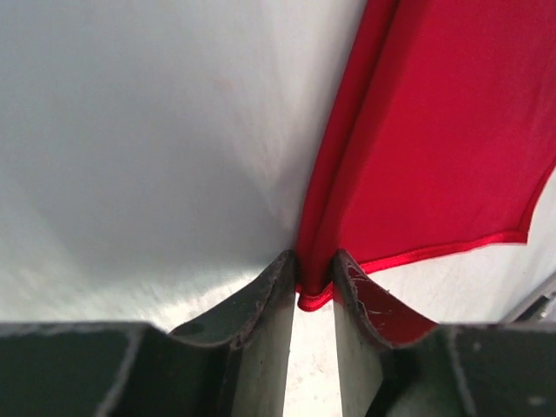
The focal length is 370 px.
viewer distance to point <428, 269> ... 23.6 centimeters
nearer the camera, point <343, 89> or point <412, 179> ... point <343, 89>
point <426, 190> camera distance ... 18.0 centimeters
